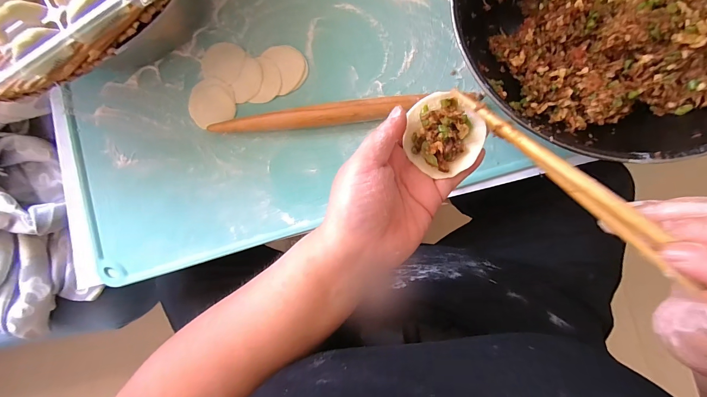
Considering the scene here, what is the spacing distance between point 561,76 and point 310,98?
28.2 cm

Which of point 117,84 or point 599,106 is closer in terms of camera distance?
point 599,106

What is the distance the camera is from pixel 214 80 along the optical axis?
1.335 feet

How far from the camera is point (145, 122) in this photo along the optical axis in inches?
16.36

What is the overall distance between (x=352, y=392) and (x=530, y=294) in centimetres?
23.9

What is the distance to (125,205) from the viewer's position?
41.0 centimetres

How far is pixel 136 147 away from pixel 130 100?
65mm

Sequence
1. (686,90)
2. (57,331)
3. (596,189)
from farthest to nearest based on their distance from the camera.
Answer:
(57,331) > (686,90) > (596,189)

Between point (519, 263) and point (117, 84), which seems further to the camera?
point (117, 84)

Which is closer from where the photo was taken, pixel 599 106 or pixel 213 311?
pixel 213 311

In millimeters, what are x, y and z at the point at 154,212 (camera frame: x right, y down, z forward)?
(-257, 18, 408)

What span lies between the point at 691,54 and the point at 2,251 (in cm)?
93.5

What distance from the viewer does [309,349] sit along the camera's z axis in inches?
9.18

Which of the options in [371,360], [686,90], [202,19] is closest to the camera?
[371,360]

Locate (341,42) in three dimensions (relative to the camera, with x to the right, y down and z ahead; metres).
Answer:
(-0.015, -0.199, 0.401)

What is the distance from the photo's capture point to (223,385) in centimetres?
21.8

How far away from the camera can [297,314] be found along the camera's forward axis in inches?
8.27

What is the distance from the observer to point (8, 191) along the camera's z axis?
50.4cm

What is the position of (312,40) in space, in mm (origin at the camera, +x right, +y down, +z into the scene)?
(-52, -202, 404)

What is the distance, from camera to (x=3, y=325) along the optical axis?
53.2cm

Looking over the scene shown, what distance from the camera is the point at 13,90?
11.97 inches

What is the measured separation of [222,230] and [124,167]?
0.522 feet

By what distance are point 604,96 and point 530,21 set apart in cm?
11.7
